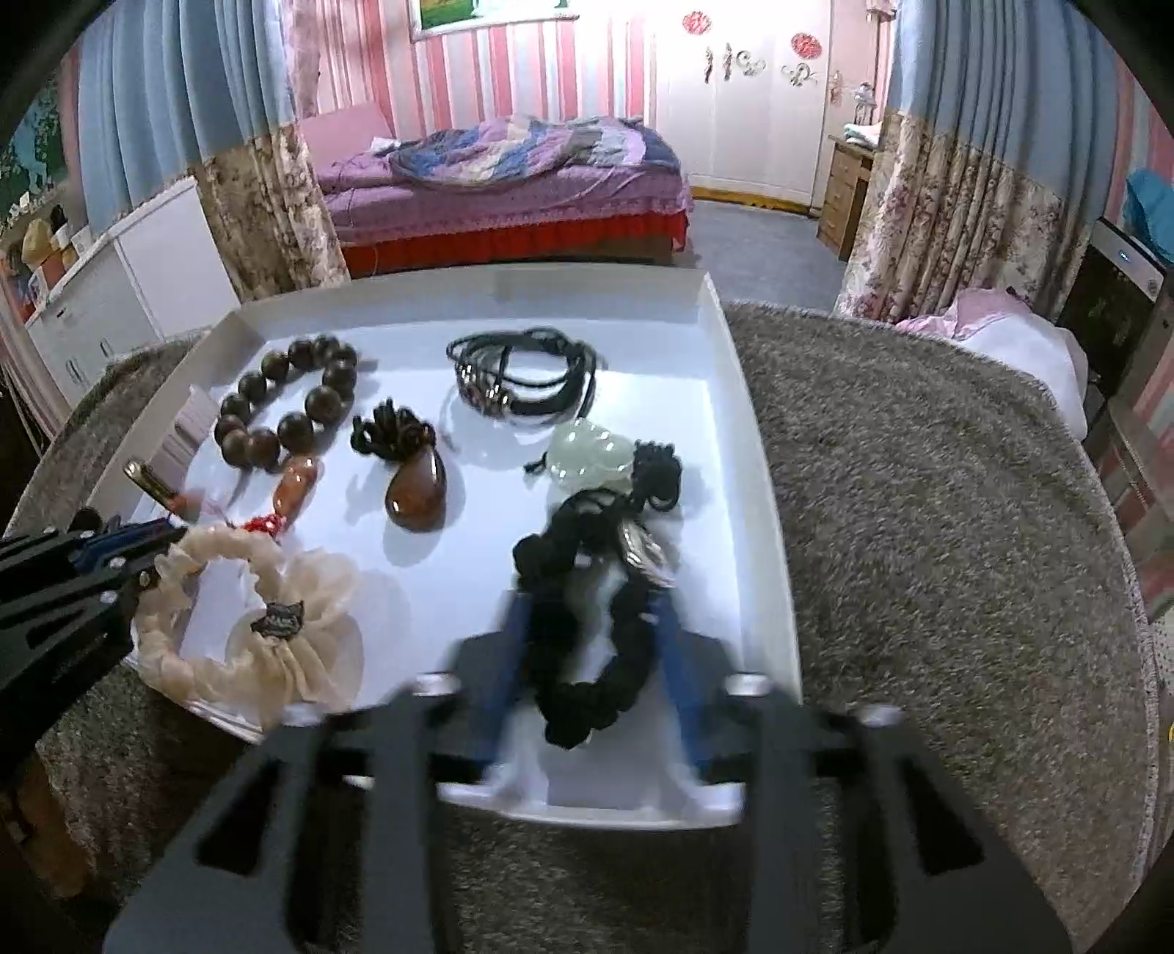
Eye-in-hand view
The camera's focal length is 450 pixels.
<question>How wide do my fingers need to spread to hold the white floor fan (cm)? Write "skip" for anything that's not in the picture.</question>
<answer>skip</answer>
